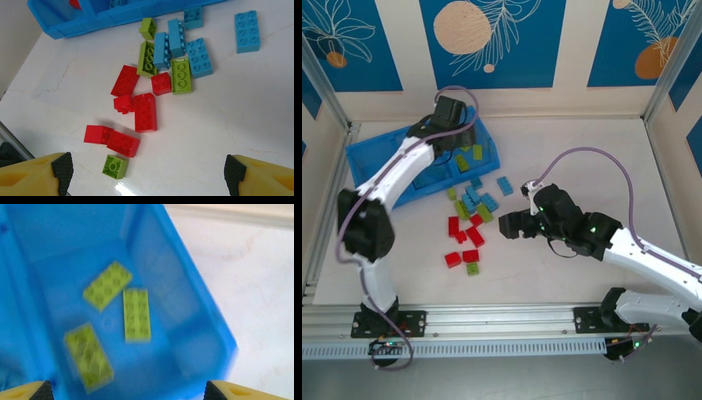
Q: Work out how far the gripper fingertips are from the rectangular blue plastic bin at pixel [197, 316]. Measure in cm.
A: 15.9
